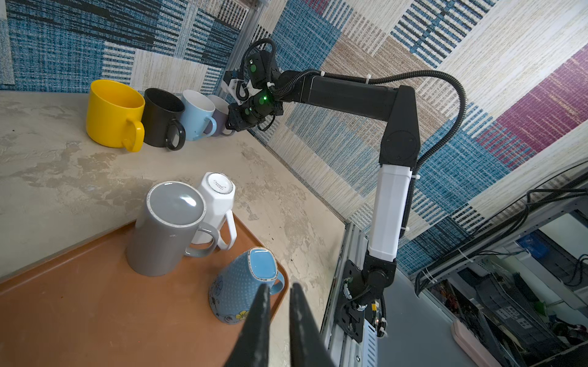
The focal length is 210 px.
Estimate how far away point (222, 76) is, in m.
0.83
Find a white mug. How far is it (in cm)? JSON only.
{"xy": [217, 187], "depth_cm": 34.6}
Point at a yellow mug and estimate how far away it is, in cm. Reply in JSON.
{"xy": [115, 129], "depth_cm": 38.4}
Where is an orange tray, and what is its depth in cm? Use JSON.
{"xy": [84, 312], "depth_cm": 24.3}
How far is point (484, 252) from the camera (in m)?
0.62
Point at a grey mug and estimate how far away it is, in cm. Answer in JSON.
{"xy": [170, 218], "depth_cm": 25.7}
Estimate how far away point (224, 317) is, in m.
0.31
